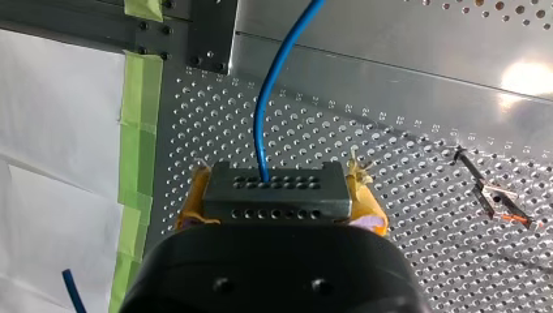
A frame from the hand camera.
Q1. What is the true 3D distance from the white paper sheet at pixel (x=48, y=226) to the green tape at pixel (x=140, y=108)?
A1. around 28.4 cm

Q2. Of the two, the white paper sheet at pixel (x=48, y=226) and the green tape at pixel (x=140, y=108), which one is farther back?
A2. the white paper sheet

